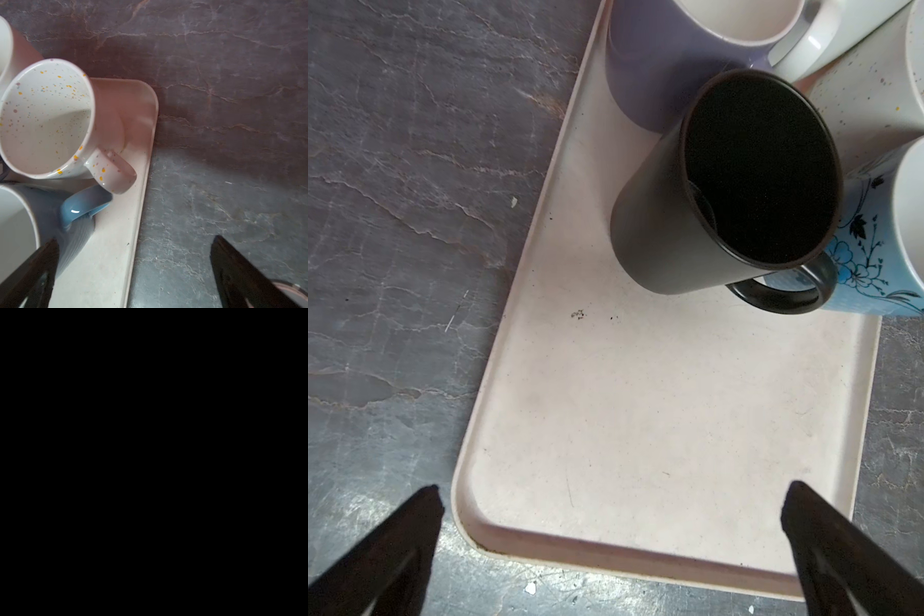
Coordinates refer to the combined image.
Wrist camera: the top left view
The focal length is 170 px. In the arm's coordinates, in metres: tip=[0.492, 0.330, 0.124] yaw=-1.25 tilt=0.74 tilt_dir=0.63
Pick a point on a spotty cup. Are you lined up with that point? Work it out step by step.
Spotty cup: pixel (46, 120)
Spot straight below the gripper: (155, 219)
Offset right in the picture ≈ -0.107 m
Offset up in the picture ≈ 0.101 m
Picture right, in the arm's axes = (cos(yaw), sin(yaw)) = (cos(-1.25), sin(-1.25)) = (0.315, -0.949)
Picture up, in the arm's axes = (-sin(yaw), cos(yaw)) = (0.949, 0.315)
Move = offset right × picture right + offset up × picture up = -0.107 × (0.315, -0.949) + 0.101 × (0.949, 0.315) = (0.062, 0.133) m
Goal = tip + move = (0.492, 0.330) + (0.062, 0.133) = (0.554, 0.463) m
Length of the move = √(0.062² + 0.133²) = 0.147 m
Lined up (within 0.02 m)? 0.147 ≥ 0.02, so no
